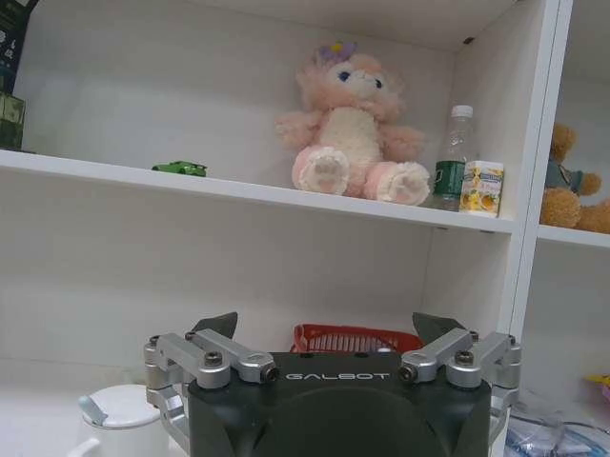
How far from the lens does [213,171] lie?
27.05 inches

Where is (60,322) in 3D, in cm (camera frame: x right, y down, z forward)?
(-43.9, 15.8, 66.8)

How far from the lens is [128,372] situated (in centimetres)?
64.8

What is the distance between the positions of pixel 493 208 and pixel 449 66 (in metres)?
0.348

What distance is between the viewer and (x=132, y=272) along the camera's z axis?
67.8 centimetres

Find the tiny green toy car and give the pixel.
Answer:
(178, 168)

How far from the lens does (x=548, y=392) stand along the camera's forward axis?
2.587 ft

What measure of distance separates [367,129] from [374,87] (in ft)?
0.225

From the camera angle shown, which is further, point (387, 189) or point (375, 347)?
point (375, 347)

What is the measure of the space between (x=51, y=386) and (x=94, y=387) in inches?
2.44

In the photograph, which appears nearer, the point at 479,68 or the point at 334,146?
the point at 334,146

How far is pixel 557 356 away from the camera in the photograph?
0.786 metres

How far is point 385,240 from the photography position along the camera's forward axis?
730 millimetres

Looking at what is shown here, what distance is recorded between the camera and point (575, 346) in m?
0.789

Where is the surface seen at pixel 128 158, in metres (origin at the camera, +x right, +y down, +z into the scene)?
(-0.317, -0.135, 0.669)

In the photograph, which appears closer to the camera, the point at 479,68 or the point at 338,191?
the point at 338,191

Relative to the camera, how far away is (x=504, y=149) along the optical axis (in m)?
0.541

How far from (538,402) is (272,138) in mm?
728
